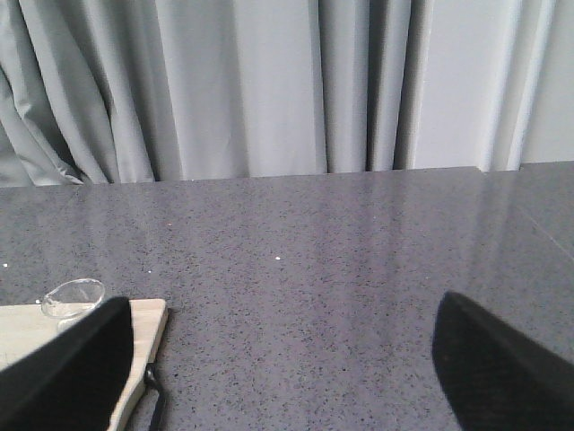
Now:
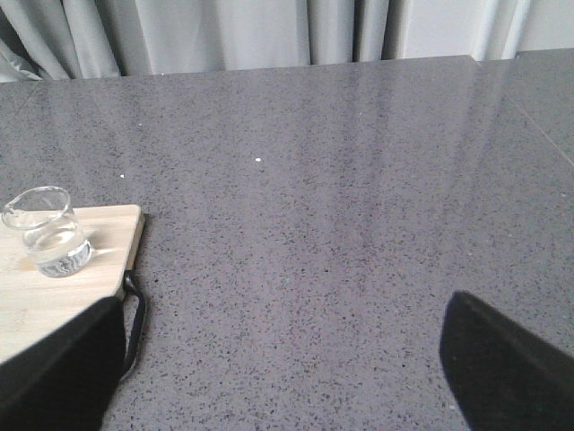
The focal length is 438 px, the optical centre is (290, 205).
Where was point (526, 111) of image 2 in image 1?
[534, 218]
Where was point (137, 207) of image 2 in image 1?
[163, 301]
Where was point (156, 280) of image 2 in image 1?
[176, 374]
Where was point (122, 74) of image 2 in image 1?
[156, 179]
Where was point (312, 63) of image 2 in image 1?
[329, 171]
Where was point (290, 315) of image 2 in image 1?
[307, 415]
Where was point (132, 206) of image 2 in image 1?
[158, 300]
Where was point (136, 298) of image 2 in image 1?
[156, 392]
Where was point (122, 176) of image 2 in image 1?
[150, 272]
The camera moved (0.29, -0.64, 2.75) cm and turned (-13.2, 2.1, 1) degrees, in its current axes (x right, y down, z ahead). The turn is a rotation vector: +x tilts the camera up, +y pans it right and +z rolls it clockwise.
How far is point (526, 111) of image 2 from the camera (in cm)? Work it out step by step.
Same point in image 1: (534, 218)
Lens distortion: small
Without the rotation = (534, 218) rotated by (13.2, -2.1, -1) degrees = (517, 112)
Shift in x = 517 - 526 = -9 px, too small to triangulate
Depth by eye ≈ 56.7 cm
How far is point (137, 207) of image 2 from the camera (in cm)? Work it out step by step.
Same point in image 1: (163, 301)
Lens distortion: small
Without the rotation = (163, 301) rotated by (13.2, -2.1, -1) degrees = (149, 201)
Shift in x = 149 - 137 = 12 px
Pixels from centre = 149 - 290 = -141 px
Depth = (focal length × move right - pixels from centre × move ahead) / shift = (438 × 0.29 - (-141) × 2.75) / 12 = (127.02 - (-387.75)) / 12 = 514.77 / 12 = 42.9 cm
